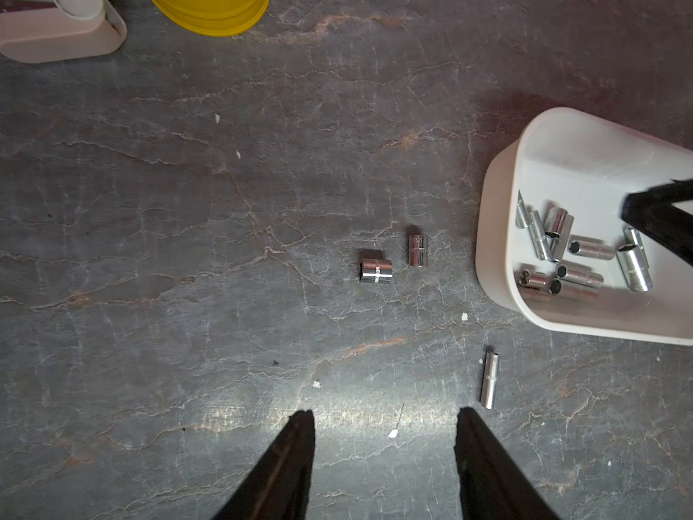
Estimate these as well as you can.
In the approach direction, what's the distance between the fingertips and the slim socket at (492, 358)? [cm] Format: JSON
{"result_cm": 14.6}
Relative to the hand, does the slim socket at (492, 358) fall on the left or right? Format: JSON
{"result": "right"}
